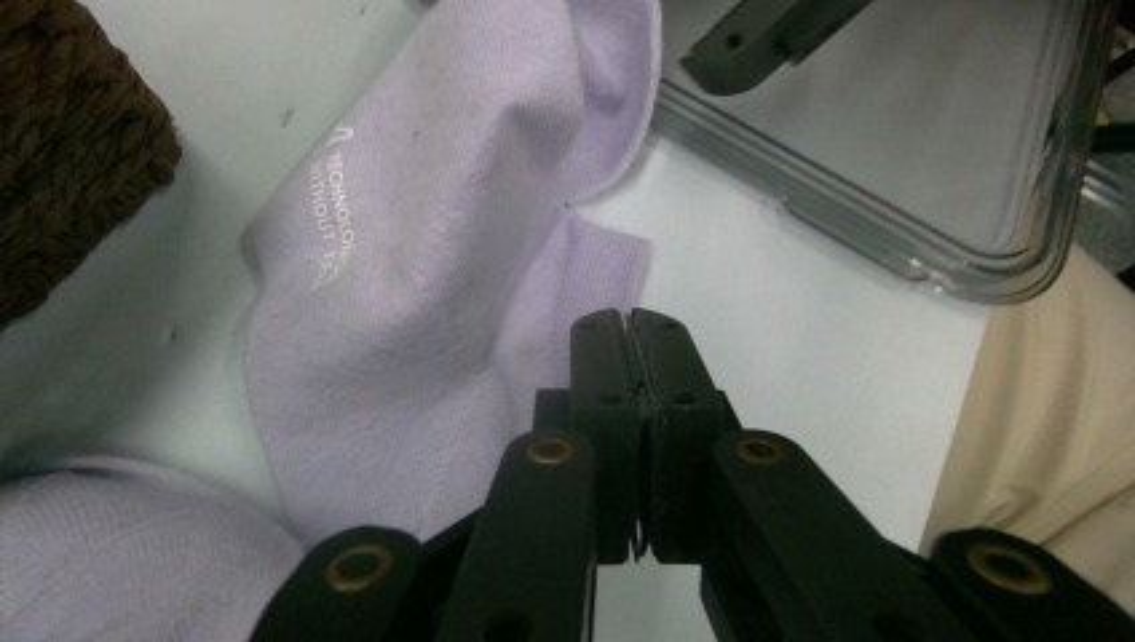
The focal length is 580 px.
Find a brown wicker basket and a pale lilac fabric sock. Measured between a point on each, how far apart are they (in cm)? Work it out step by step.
Brown wicker basket: at (89, 140), depth ≈ 10.0 cm
Pale lilac fabric sock: at (434, 266), depth ≈ 10.8 cm
Offset in the image plane ≈ 6.2 cm
Depth offset = 10.8 − 10.0 = 0.8 cm
Total distance = √(offset in the image plane² + depth offset²) = √(6.2² + 0.8²) = 6.3 cm
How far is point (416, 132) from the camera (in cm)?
11.7
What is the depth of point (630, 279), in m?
0.133
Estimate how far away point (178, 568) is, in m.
0.104
